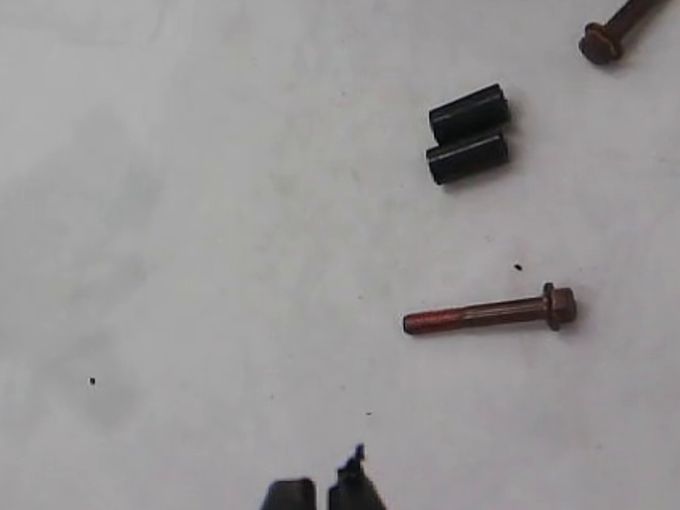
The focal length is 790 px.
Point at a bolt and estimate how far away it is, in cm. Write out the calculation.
Pixel: (555, 309)
Edges: (434, 311), (575, 306)
Apparent span = √((575 - 434)² + (311 - 306)²) = 141 px
Physical span ≈ 6.2 cm
Distance from the camera = focal length · physical span / apparent span = 790 · 6.2 / 141 = 34.7 cm
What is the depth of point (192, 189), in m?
0.440
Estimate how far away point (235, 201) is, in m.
0.426
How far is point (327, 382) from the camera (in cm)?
37.8
